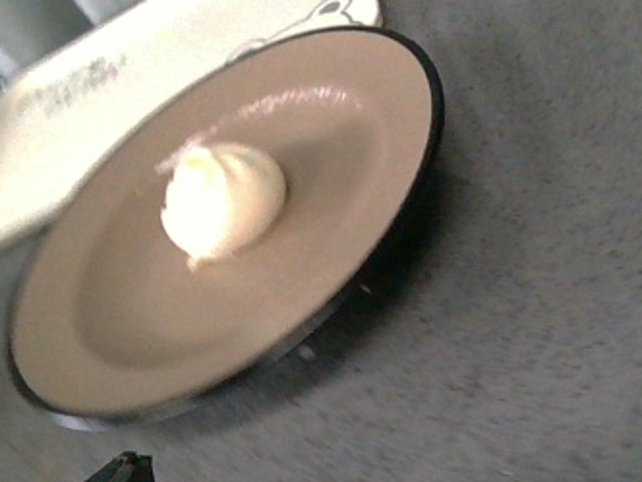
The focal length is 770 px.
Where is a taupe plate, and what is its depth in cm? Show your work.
Pixel: (124, 333)
Edges: (45, 407), (408, 43)
Apparent size = √((408 - 45)² + (407 - 43)²) = 514 px
Actual size ≈ 21.4 cm
Depth = focal length · actual size / apparent size = 770 · 21.4 / 514 = 32.1 cm
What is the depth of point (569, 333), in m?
0.264
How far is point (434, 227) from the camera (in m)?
0.333
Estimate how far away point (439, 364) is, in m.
0.282
